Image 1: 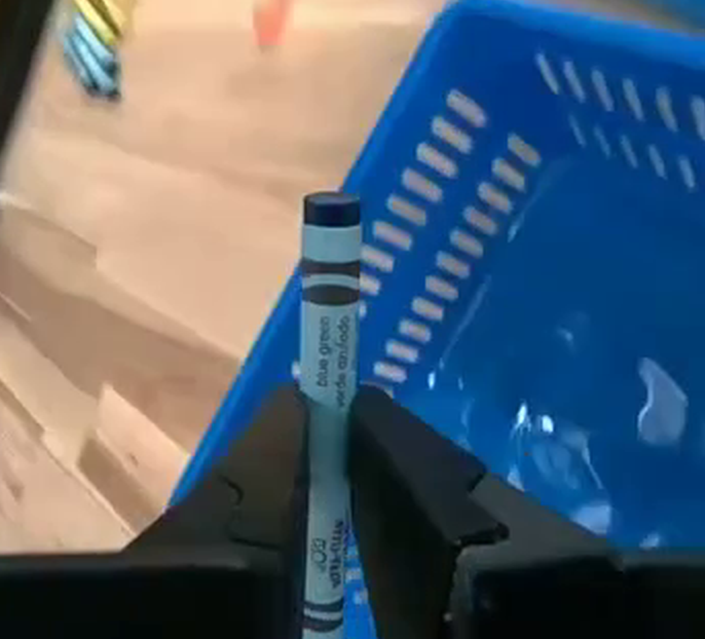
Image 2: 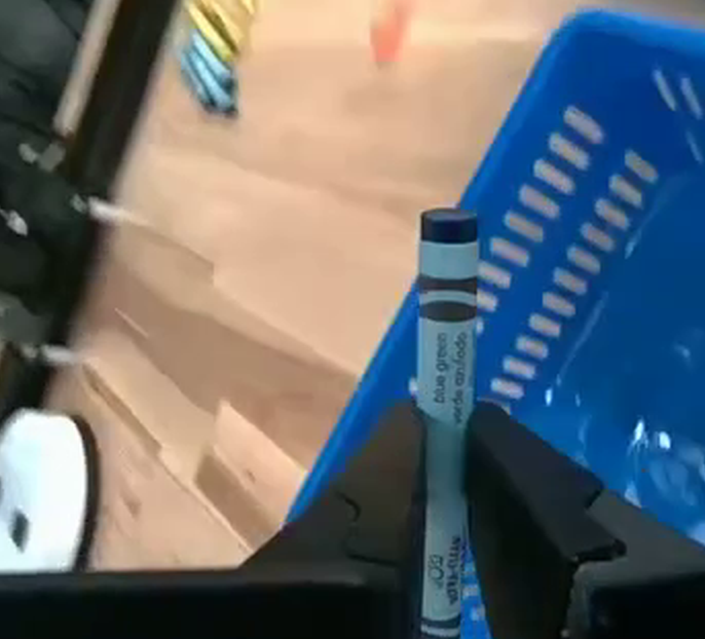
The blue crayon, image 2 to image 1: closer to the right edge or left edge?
Left edge
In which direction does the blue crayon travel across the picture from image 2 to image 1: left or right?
Left
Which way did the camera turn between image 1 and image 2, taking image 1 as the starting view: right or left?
Left
